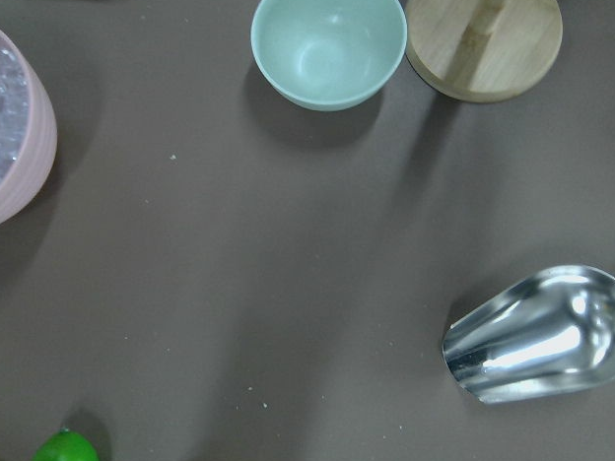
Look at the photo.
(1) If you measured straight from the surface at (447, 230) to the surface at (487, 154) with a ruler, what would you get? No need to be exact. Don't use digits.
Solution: eight centimetres
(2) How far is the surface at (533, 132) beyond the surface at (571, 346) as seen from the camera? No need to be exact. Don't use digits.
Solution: six centimetres
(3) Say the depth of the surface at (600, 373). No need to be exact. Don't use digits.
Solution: thirty-six centimetres
